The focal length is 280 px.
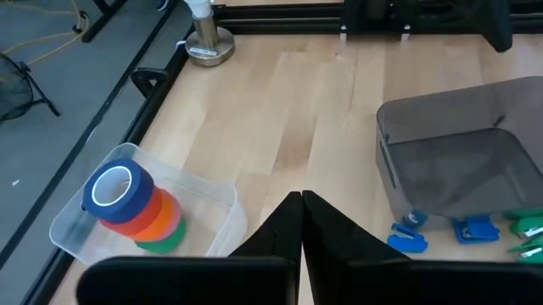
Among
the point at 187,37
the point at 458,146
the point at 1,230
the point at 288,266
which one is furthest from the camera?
the point at 1,230

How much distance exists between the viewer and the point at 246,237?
34.8 centimetres

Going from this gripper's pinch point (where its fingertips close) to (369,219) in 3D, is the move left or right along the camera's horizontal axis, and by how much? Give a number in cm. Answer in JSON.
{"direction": "right", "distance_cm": 10.6}

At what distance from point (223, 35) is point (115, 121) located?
1513mm

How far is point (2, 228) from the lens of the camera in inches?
57.63

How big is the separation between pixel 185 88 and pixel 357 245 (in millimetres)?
514

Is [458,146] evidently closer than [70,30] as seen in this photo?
Yes

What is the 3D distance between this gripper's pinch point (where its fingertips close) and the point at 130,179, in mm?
221

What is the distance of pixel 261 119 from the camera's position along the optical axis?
446mm

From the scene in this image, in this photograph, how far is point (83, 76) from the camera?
81.45 inches

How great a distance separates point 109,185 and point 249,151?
19.7 cm

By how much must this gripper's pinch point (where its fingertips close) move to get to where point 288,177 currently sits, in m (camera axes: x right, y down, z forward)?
(0.009, 0.011, 0.273)

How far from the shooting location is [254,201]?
1.222ft

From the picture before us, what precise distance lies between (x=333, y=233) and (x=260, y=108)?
403 millimetres

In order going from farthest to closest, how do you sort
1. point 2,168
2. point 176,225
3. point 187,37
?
point 2,168 → point 187,37 → point 176,225

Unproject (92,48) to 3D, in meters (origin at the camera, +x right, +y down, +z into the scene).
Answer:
(-1.504, -0.888, 2.257)

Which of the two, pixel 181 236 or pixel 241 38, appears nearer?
pixel 181 236

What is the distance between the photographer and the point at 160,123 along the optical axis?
1.578 feet

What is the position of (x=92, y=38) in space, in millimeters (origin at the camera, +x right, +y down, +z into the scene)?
(-1567, -1014, 2350)

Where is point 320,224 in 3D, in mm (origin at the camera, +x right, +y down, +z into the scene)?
(13, 19, 76)

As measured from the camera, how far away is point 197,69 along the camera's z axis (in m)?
0.544

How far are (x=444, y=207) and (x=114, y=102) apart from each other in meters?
2.048

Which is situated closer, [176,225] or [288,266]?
[288,266]

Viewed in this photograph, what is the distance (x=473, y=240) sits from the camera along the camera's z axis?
295 mm

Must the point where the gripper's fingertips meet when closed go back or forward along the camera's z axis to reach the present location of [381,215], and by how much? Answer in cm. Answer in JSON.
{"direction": "forward", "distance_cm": 22.3}

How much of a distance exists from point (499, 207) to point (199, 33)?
20.97 inches

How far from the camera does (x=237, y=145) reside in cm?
42.7
